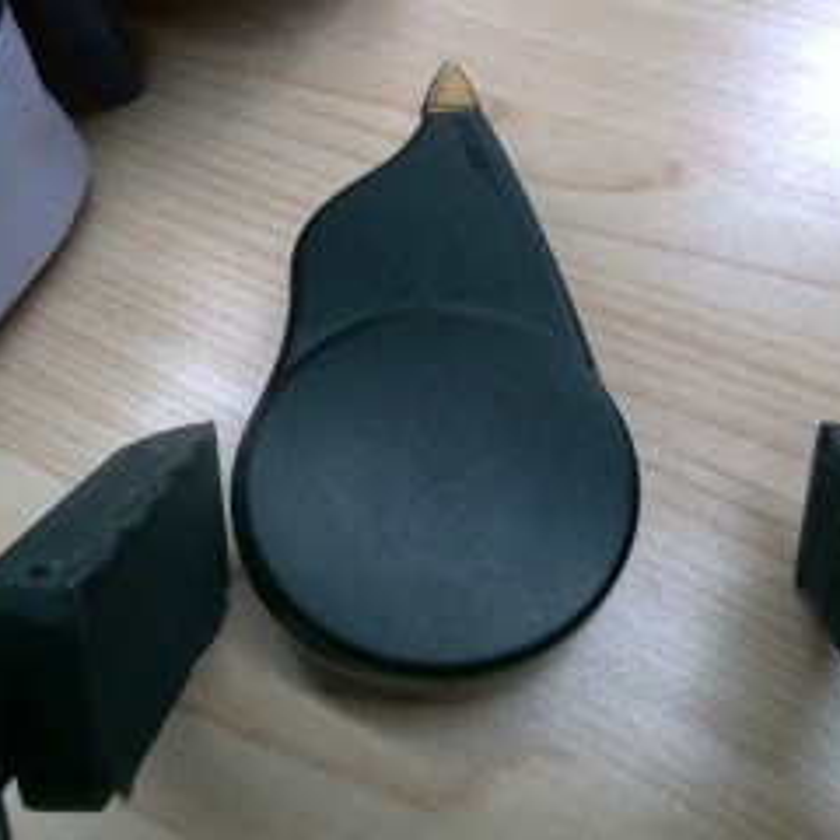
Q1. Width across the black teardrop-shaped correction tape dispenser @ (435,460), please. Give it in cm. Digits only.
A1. 4.9

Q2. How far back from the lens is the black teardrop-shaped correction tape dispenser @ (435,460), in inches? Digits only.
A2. 3.6

